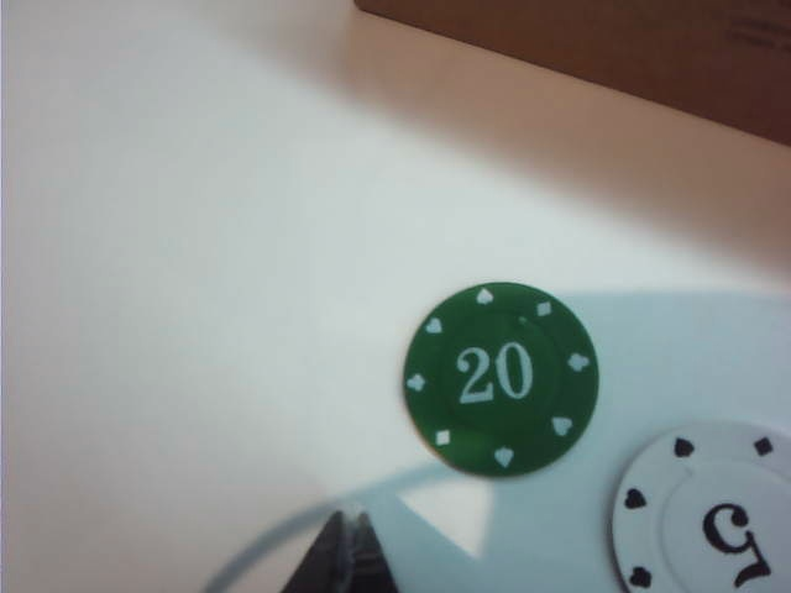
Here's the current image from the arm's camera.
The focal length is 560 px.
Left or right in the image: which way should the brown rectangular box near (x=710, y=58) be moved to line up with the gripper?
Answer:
left
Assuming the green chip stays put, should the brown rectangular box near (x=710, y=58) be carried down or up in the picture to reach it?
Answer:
down
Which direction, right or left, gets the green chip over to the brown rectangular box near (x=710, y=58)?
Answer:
right
